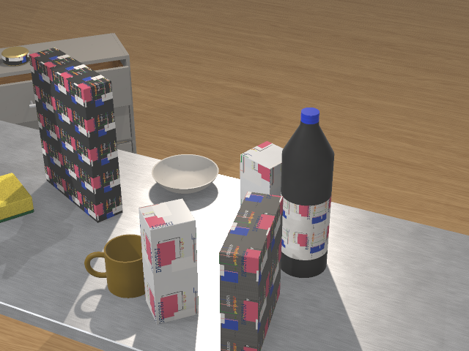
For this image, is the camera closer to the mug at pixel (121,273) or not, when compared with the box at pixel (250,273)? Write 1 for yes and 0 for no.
0
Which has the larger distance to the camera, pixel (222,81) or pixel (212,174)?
pixel (222,81)
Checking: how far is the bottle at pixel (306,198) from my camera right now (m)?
1.38
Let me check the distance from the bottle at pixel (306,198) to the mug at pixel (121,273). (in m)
0.34
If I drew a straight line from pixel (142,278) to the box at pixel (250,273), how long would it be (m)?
0.28
